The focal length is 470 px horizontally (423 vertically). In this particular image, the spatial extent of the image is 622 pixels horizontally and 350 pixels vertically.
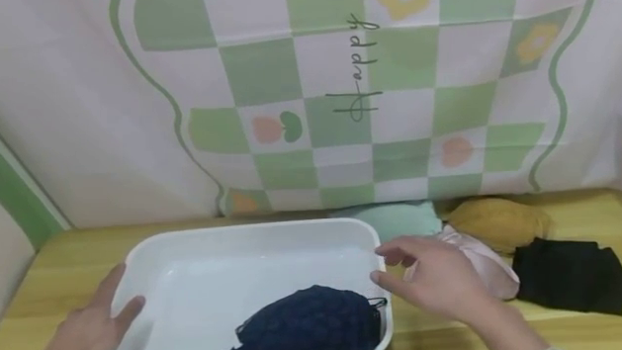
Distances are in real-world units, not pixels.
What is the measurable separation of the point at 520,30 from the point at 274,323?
47.7cm

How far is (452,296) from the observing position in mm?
442

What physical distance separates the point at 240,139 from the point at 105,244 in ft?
1.160

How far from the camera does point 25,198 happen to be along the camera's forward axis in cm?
78.2

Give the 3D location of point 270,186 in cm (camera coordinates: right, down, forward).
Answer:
(-6.0, 2.0, 73.8)

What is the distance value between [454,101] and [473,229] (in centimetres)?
23.0

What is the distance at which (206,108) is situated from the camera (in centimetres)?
63.5

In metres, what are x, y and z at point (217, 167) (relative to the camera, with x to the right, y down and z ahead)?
(-0.137, -0.011, 0.728)

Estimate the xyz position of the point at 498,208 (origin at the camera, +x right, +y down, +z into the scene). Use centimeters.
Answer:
(29.0, 5.8, 70.1)

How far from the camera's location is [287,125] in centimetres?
64.8

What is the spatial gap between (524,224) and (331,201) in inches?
11.89

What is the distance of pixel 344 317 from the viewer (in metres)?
0.535

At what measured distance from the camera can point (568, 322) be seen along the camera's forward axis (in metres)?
0.587

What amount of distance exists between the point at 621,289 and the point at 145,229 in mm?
783

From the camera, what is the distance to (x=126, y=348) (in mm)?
627

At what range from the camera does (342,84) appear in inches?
23.83

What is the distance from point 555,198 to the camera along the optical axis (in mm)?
777

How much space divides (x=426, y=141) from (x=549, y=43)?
208mm
